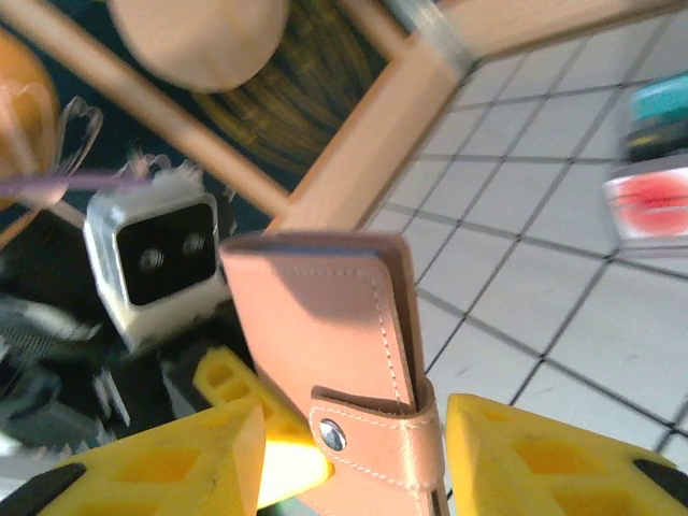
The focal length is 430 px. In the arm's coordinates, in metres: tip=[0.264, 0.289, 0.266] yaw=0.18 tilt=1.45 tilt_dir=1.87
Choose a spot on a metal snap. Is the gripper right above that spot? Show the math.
Metal snap: pixel (330, 432)
Where the gripper would land: (423, 461)
Error right in the image ~ -0.027 m
Error up in the image ~ 0.017 m
Image right, in the arm's axes = (cos(yaw), sin(yaw)) = (cos(0.18), sin(0.18)) = (0.984, 0.179)
Image up, in the arm's axes = (-sin(yaw), cos(yaw)) = (-0.179, 0.984)
Move = error right * image right + error up * image up = -0.027 * (0.984, 0.179) + 0.017 * (-0.179, 0.984) = (-0.030, 0.012) m
Goal = tip + move = (0.264, 0.289) + (-0.030, 0.012) = (0.234, 0.301) m
Distance to move = sqrt((-0.030)**2 + 0.012**2) = 0.032 m
Lined up (within 0.02 m)? 0.032 >= 0.02, so no
